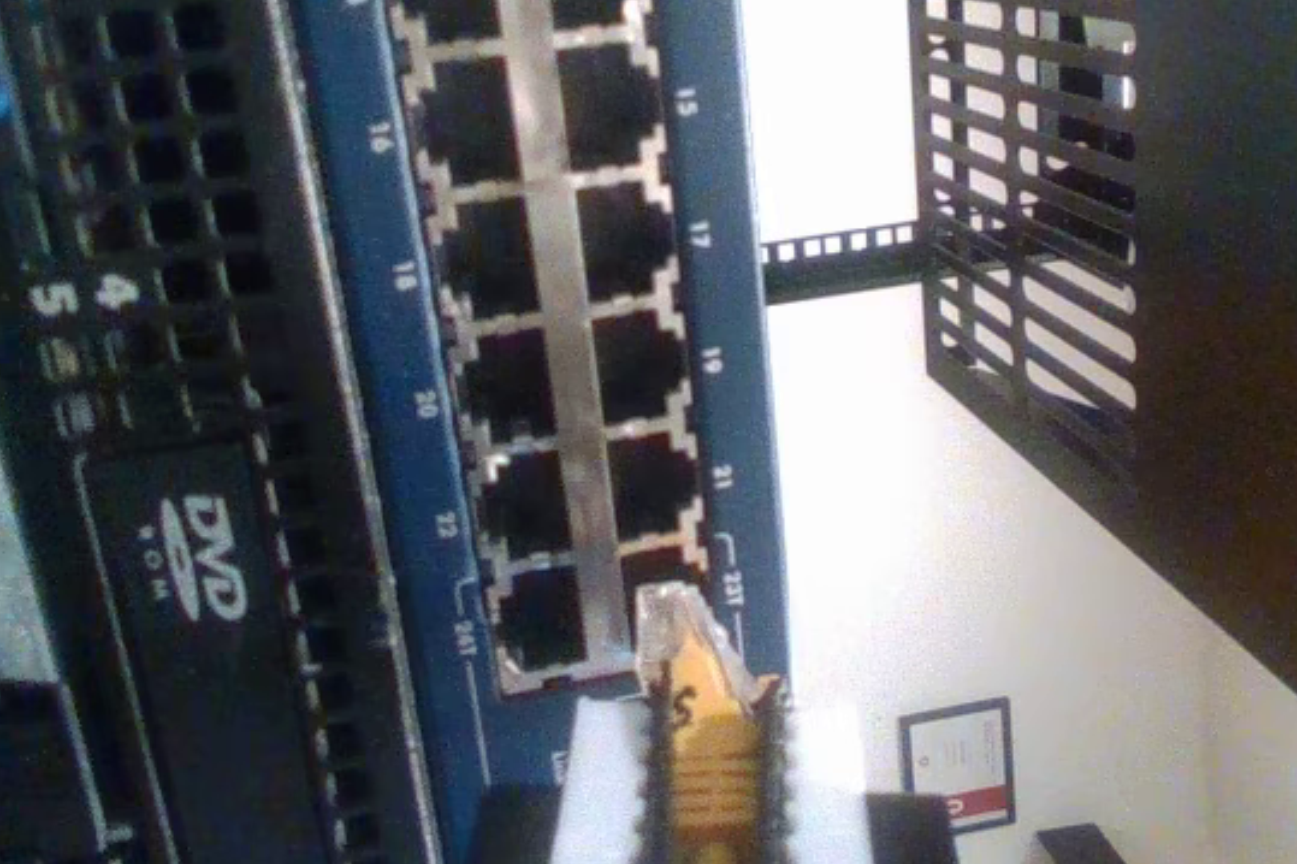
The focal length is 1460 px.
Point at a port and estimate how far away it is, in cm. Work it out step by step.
Pixel: (629, 234)
Opposite edges: (622, 187), (634, 294)
Span in pixels = sqrt((634 - 622)**2 + (294 - 187)**2) = 108 px
Real span ~ 1.2 cm
Distance from the camera = focal length * real span / span in pixels = 1460 * 1.2 / 108 = 16.2 cm
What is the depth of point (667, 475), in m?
0.17
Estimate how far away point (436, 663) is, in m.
0.16
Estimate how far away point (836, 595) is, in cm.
305.6
